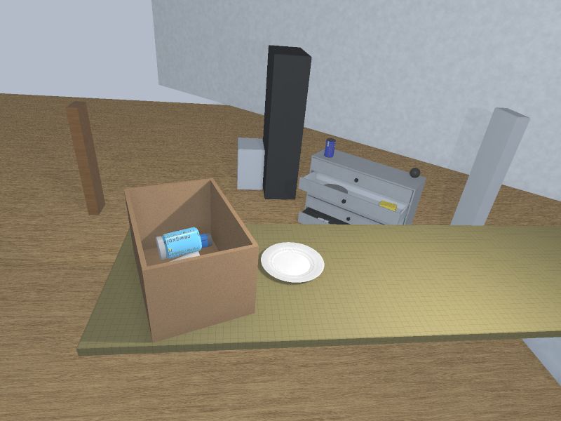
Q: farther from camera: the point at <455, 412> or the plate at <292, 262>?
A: The point at <455, 412>.
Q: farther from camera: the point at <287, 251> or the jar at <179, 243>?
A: The point at <287, 251>.
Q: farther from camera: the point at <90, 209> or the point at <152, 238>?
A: The point at <90, 209>.
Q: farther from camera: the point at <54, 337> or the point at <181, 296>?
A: The point at <54, 337>.
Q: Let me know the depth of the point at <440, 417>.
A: 150.4 cm.
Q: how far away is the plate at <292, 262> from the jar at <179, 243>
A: 40.5 cm.
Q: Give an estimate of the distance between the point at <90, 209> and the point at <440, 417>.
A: 243.0 cm.
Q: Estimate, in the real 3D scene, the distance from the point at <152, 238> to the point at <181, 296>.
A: 37.8 cm.
